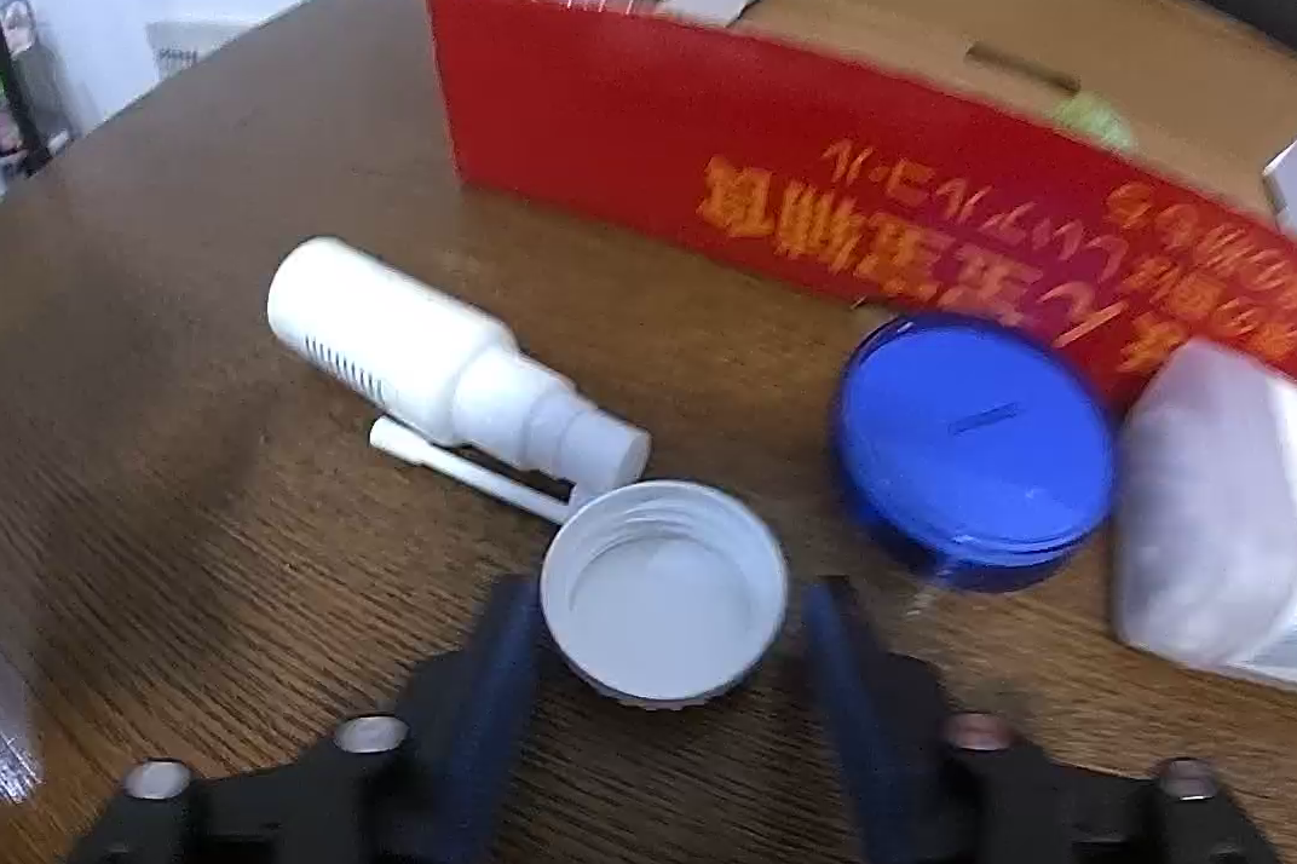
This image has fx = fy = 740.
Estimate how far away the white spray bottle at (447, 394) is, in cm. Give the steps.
Physical size ≈ 2.9 cm
Opposite edges: (424, 443), (487, 315)
Size in pixels = √((487 − 424)² + (443 − 315)²) = 143 px
Distance from the camera = focal length × physical size ÷ size in pixels = 740 × 2.9 ÷ 143 = 15.0 cm
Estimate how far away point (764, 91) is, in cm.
15.2
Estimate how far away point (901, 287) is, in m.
0.175
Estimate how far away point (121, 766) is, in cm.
10.1
